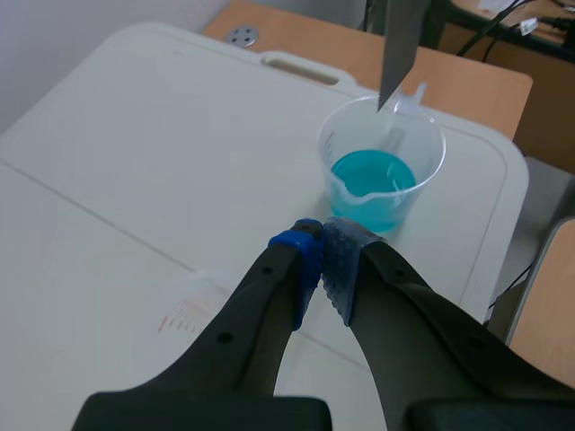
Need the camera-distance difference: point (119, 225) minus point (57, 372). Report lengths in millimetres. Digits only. 60
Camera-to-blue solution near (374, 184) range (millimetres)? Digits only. 331
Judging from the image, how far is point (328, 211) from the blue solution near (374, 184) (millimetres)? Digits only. 50
